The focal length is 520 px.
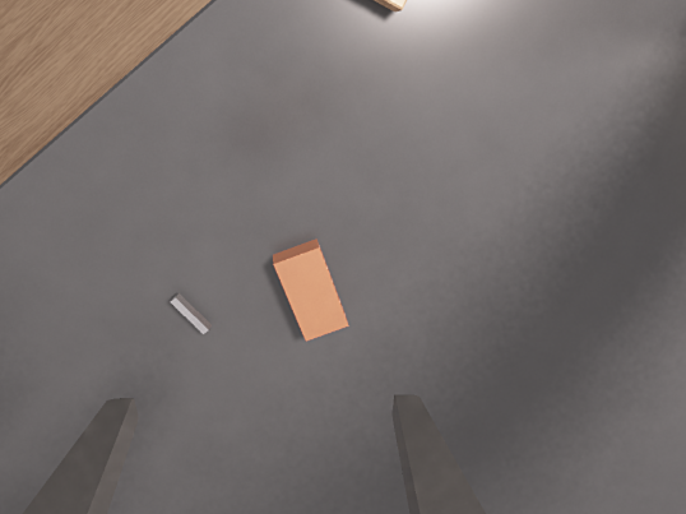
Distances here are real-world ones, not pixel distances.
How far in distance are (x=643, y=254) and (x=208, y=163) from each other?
321mm

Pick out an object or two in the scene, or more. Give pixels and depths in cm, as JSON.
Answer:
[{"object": "block", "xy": [310, 290], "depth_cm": 34.9}]

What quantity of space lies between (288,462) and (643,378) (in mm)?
303

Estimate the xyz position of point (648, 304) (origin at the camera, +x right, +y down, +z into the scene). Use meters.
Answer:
(0.237, 0.037, 0.414)

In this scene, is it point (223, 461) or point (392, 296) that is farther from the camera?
point (223, 461)

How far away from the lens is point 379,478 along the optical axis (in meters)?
0.44

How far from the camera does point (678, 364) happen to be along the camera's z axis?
1.448 feet

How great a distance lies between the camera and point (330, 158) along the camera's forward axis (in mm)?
337

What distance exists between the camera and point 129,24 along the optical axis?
3.284ft

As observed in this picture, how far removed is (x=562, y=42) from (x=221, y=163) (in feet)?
0.74

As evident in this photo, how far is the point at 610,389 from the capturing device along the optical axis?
1.449ft

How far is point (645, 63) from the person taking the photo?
34.4cm

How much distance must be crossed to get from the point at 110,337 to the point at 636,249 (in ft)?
1.27

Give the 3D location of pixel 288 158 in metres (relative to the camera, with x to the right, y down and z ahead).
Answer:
(-0.035, -0.063, 0.333)

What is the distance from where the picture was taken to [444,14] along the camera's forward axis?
31.5 cm

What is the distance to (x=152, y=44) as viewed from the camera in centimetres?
101.9

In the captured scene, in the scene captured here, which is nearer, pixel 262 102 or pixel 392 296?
pixel 262 102
